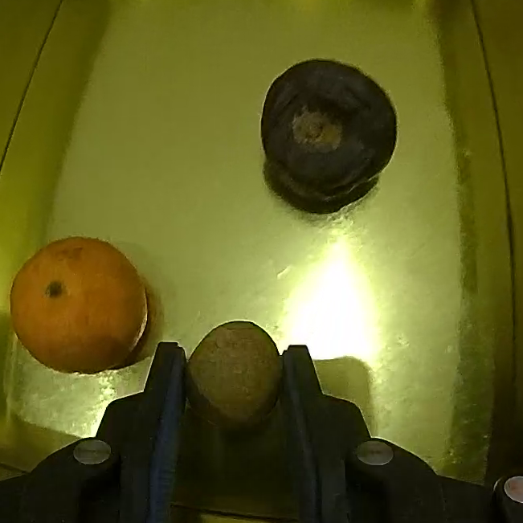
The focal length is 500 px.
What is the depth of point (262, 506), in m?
0.119
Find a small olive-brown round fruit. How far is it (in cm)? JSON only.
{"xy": [234, 367], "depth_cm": 10.9}
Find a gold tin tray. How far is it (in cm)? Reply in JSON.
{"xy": [117, 48], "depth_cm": 17.6}
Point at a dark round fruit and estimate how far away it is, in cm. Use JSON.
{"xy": [328, 124], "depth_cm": 13.2}
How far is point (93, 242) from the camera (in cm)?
12.7
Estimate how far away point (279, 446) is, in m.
0.125
